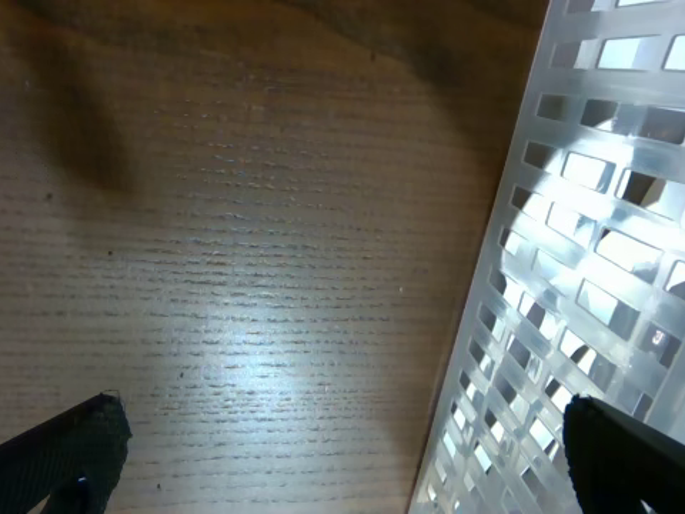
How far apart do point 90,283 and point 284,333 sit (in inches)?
2.44

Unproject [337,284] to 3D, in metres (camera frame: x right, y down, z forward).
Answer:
(-0.002, 0.009, 0.156)

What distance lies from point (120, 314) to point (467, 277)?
11.7cm

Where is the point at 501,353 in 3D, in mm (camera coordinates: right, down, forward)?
(51, 31, 150)

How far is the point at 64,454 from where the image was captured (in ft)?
0.250

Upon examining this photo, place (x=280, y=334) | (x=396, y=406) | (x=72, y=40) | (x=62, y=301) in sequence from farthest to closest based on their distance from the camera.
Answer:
(x=396, y=406) > (x=280, y=334) > (x=62, y=301) > (x=72, y=40)

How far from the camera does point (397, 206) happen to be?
0.492 feet

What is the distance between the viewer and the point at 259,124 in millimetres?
130

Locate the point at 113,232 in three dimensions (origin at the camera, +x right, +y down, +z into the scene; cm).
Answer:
(-6.5, -0.7, 13.2)

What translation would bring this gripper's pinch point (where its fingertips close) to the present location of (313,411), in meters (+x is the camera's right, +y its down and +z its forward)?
(-0.010, 0.025, 0.080)

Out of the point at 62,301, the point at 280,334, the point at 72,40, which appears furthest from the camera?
the point at 280,334

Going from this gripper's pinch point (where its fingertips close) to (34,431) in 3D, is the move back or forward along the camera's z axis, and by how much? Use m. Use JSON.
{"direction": "back", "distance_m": 0.021}

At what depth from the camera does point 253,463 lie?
0.177 meters

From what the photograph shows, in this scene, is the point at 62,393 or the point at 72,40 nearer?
the point at 72,40

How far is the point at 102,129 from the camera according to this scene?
12.1 centimetres

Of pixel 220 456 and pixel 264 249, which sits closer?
pixel 264 249

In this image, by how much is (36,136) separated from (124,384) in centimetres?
8.1

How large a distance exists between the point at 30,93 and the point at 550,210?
0.141m

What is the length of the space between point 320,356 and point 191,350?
4.4cm

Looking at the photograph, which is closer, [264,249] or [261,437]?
[264,249]

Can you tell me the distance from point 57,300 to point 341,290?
3.41 inches

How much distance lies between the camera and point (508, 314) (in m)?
0.147

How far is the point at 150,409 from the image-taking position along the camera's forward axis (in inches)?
6.19

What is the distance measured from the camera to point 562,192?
5.06 inches

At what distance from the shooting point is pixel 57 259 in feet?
0.428

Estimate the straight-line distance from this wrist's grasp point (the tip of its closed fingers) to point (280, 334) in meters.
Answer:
0.066

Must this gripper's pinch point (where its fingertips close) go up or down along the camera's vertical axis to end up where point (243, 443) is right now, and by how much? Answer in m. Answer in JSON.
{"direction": "down", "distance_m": 0.036}
